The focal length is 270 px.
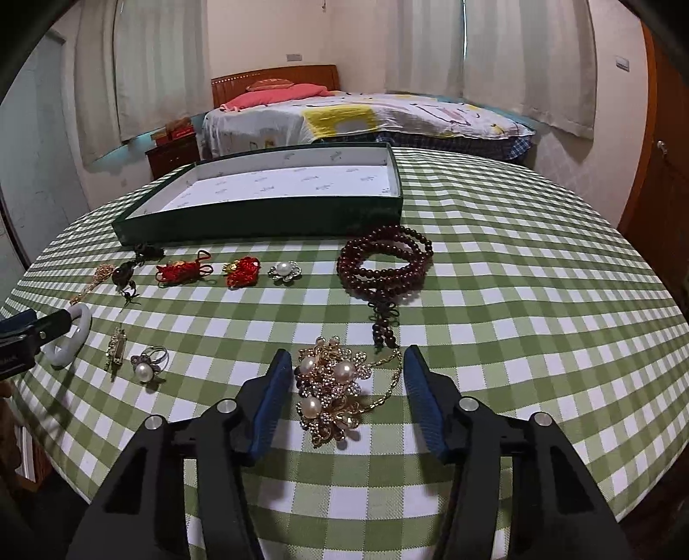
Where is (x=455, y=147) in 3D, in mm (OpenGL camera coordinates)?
(416, 550, -858)

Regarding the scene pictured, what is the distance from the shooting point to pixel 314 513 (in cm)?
7.4

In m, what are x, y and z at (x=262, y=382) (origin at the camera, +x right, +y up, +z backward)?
(-0.032, -0.034, -0.090)

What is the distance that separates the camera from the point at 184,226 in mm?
214

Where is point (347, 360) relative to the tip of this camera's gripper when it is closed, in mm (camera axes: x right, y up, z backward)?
(-2, 2, 4)

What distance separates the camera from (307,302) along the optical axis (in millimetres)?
160

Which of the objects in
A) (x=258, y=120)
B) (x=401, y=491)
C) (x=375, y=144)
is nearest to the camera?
(x=401, y=491)

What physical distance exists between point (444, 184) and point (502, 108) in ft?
4.981

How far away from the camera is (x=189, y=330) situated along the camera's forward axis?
145mm

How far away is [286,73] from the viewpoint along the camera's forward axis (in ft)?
6.428

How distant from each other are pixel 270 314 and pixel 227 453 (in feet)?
0.341

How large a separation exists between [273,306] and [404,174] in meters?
0.275

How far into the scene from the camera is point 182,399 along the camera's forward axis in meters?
0.110

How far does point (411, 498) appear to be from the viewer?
77mm

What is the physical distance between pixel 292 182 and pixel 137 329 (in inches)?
9.88

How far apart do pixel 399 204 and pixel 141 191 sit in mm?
564

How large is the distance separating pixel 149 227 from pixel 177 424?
0.788 ft

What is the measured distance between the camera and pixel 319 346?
13.5 cm

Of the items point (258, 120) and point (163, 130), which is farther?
point (163, 130)

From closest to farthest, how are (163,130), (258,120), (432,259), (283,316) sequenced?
(283,316) < (432,259) < (258,120) < (163,130)

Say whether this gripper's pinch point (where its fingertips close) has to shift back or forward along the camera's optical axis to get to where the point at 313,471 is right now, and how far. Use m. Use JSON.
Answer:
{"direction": "back", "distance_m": 0.041}

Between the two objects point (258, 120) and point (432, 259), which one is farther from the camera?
point (258, 120)

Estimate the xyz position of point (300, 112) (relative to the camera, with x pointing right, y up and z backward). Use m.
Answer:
(-0.120, 0.442, -0.548)

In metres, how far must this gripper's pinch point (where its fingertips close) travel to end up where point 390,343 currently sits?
0.023

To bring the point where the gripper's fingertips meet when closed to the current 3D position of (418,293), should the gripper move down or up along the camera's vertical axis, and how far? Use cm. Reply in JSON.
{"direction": "up", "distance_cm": 3.4}

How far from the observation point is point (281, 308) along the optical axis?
0.517 ft

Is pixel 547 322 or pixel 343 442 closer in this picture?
pixel 343 442
